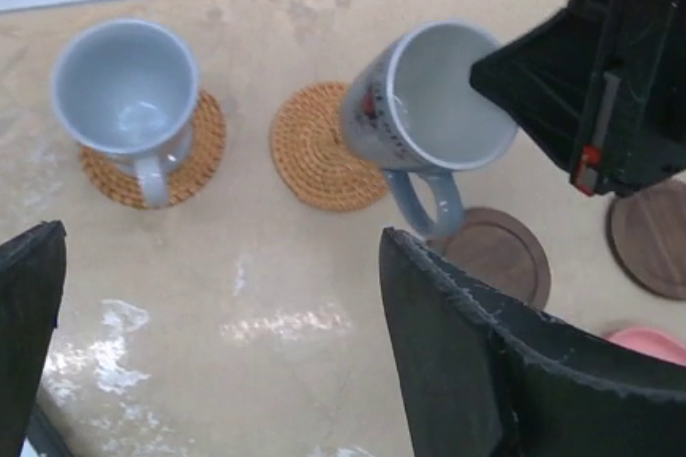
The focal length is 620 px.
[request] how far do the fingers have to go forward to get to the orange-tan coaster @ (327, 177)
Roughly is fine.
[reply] 197mm
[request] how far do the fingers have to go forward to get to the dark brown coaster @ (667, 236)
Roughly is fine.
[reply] 160mm
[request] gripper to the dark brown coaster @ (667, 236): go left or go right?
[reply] Right
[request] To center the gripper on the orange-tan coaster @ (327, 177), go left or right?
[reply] Right
